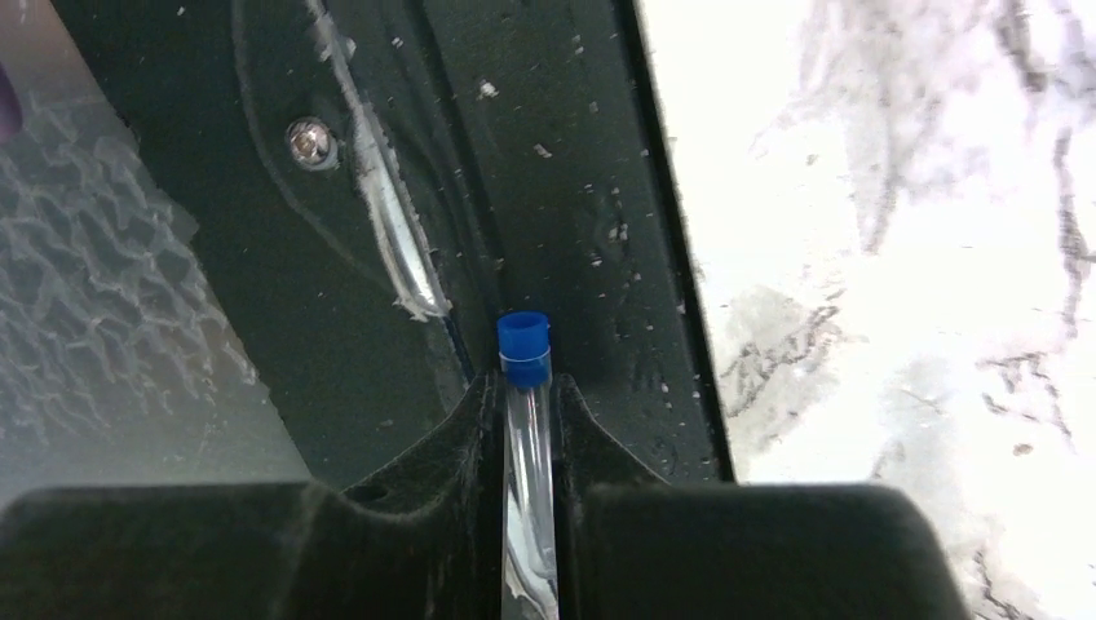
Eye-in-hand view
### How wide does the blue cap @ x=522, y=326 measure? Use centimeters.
1.3 cm

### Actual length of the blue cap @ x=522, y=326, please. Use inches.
0.7 in

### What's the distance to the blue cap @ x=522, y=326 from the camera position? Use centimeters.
14.0 cm

